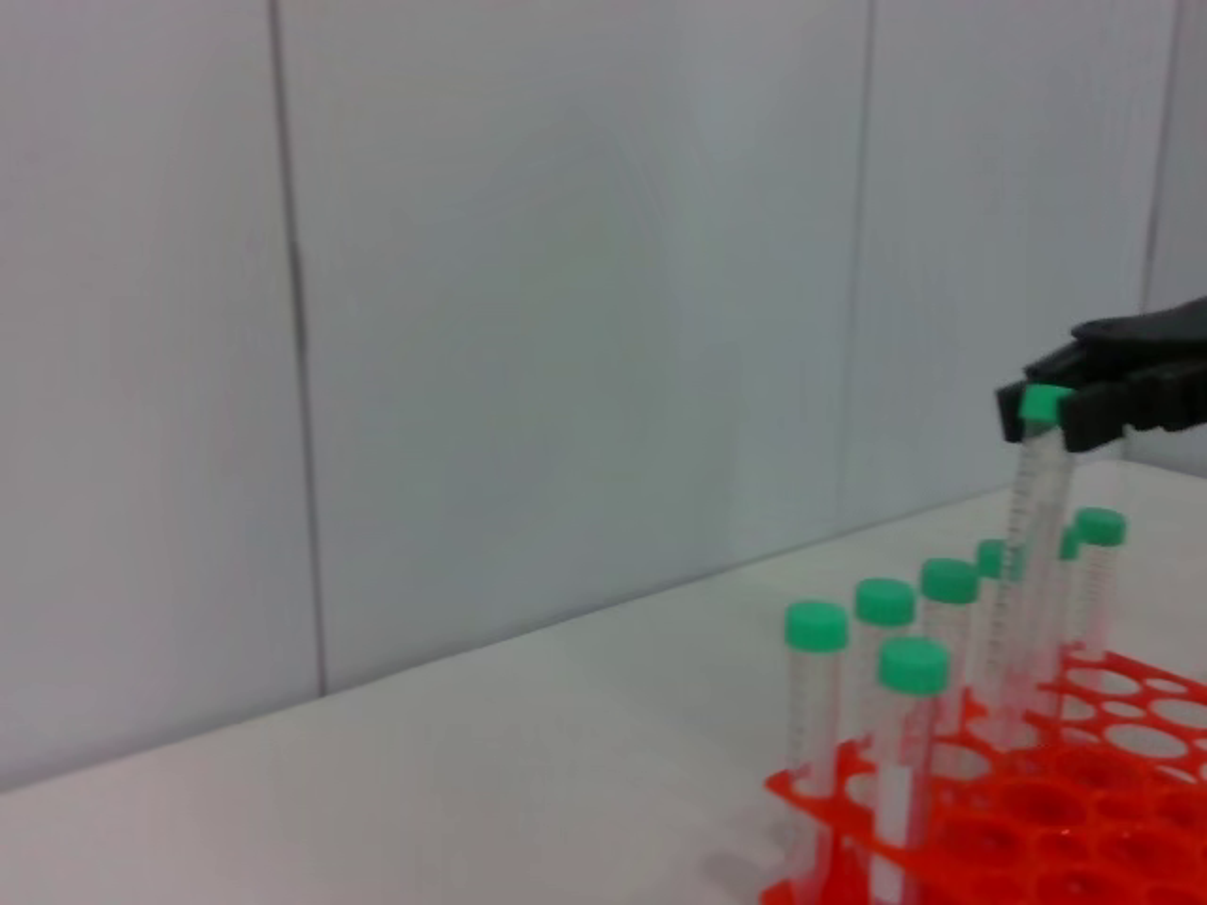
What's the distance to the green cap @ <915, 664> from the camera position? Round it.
35 cm

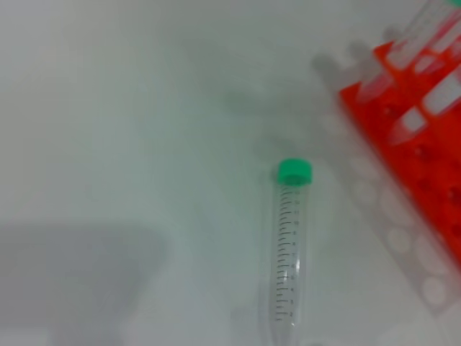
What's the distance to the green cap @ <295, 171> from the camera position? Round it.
26 cm

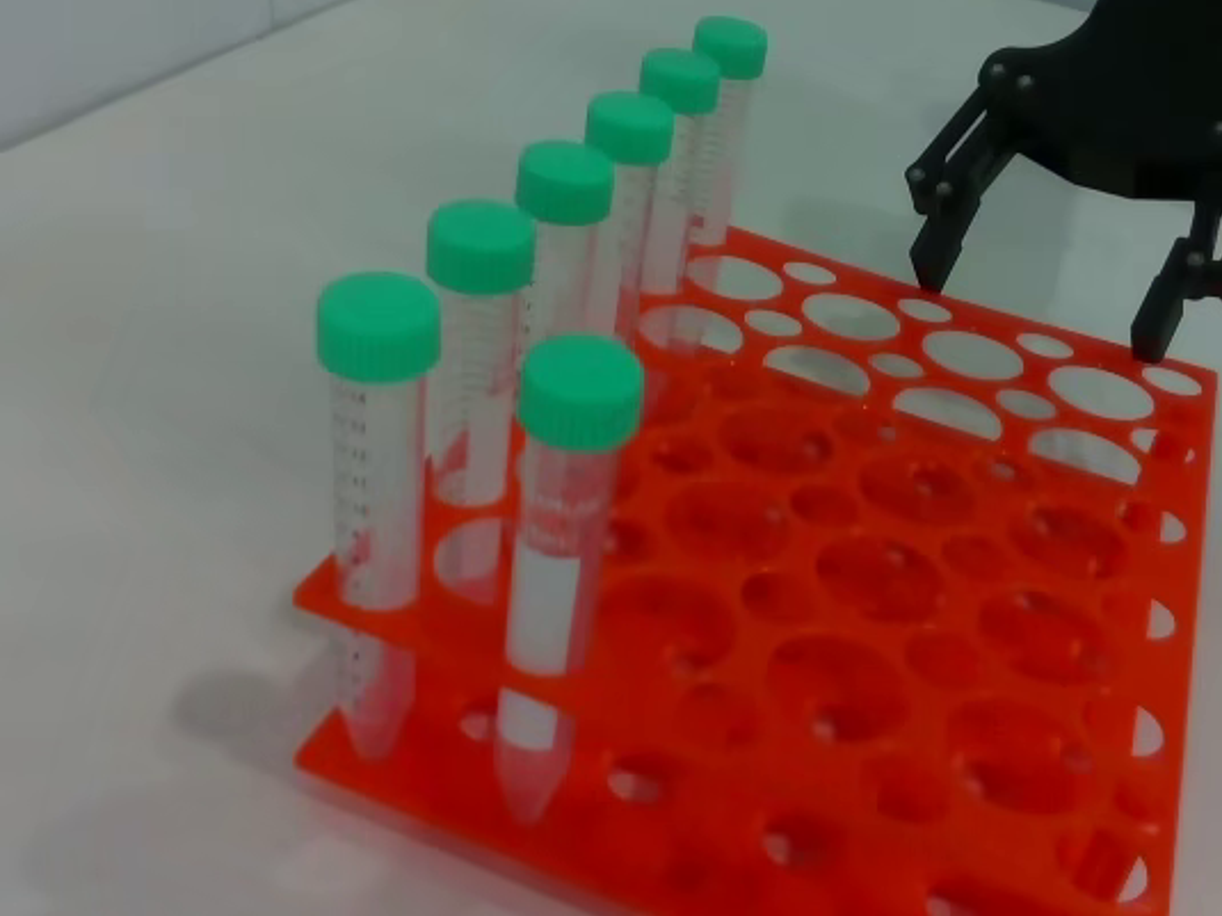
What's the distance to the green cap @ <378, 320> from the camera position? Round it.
23 cm

